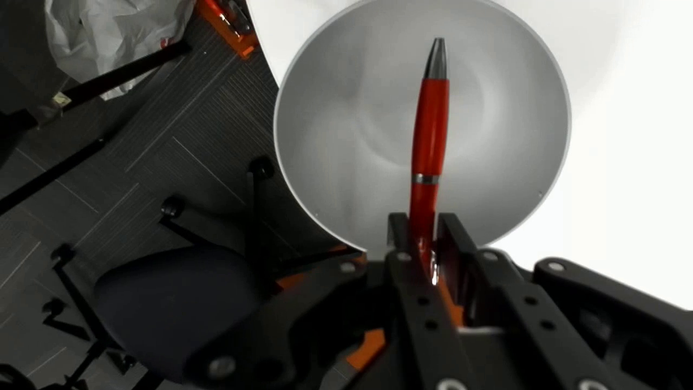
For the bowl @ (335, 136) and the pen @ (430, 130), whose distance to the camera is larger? I think the bowl.
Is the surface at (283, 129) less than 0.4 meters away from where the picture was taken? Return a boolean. true
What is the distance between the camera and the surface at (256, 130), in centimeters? 119.6 centimeters from the camera.
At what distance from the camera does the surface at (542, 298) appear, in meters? 0.099 meters, roughly.
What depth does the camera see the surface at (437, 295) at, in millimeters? About 100 millimeters.
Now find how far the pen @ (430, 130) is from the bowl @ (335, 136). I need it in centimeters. It comes to 14.9 centimeters.
